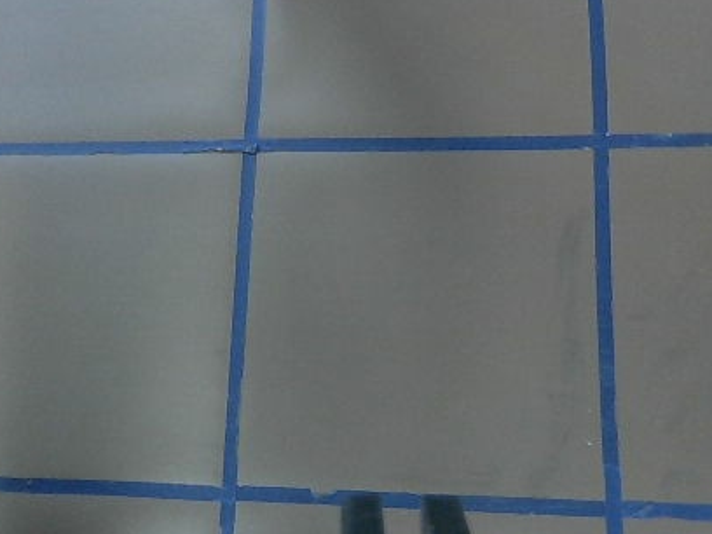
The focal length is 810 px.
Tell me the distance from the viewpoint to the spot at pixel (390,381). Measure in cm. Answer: 53.8cm
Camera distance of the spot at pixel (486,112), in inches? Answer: 22.2in
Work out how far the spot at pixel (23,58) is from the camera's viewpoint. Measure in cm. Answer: 61.0cm
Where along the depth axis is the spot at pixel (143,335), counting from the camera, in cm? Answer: 56.1cm
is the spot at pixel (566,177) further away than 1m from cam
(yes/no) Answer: No
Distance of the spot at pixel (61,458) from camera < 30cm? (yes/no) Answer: No
